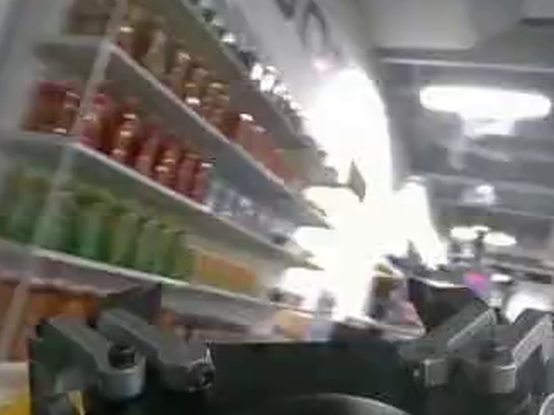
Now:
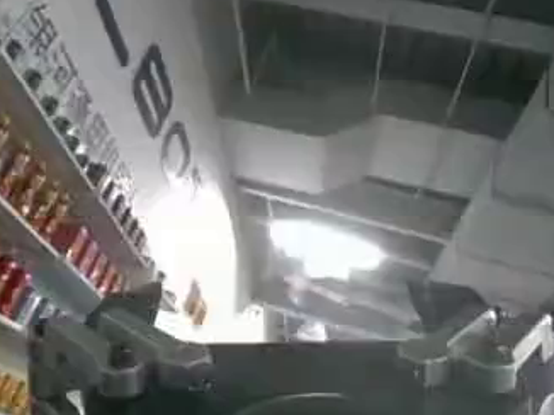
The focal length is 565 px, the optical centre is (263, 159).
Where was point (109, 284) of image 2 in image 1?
[276, 166]
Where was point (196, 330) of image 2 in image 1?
[363, 204]
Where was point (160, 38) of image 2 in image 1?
out of view
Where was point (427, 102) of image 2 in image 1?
out of view
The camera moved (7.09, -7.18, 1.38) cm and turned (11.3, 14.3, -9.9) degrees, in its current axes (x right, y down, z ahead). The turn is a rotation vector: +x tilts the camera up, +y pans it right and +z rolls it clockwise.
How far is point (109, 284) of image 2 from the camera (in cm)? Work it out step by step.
In image 1: (276, 166)
Lens distortion: small
Without the rotation = (276, 166) rotated by (-11.3, -14.3, 9.9) degrees = (120, 271)
Disparity in y = 271 - 284 = -13 px
Pixels from centre = 271 - 159 = 112 px
Depth = (focal length * move down - pixels from centre * move ahead) / disparity = (565 * (-7.18) - 112 * 1.38) / (-13) = (-4056.7 - 154.56) / (-13) = -4211.26 / (-13) = 323.9 cm
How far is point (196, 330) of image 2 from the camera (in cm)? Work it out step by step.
In image 1: (363, 204)
Lens distortion: small
Without the rotation = (363, 204) rotated by (-11.3, -14.3, 9.9) degrees = (203, 323)
Disparity in x = 203 - 196 = 7 px, too small to triangulate
Depth ≈ 613.6 cm
